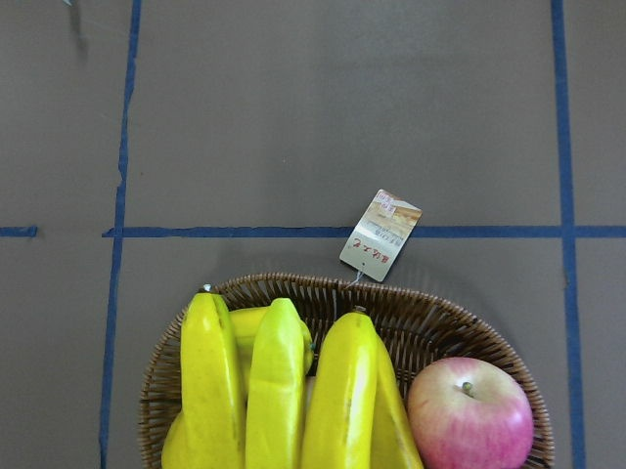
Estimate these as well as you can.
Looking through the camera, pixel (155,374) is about 0.372 metres away.
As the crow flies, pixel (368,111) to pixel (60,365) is 0.375 metres.
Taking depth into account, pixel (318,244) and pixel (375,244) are 0.052 metres apart.
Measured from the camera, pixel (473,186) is 0.387 metres away.
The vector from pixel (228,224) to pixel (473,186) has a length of 0.221 metres.
